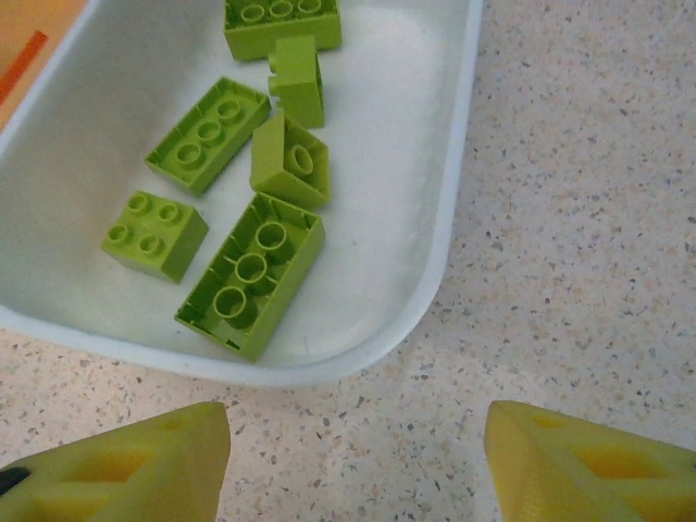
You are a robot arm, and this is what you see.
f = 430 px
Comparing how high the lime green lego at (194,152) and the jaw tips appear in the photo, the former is higher.
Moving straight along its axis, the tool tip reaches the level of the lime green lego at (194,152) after 148 mm.
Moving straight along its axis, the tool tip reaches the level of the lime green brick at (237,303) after 82 mm.
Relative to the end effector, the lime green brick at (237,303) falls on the left.
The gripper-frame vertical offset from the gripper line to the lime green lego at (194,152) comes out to 29 mm up.
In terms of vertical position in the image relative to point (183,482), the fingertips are further up.
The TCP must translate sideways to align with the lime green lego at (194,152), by 81 mm to the left.
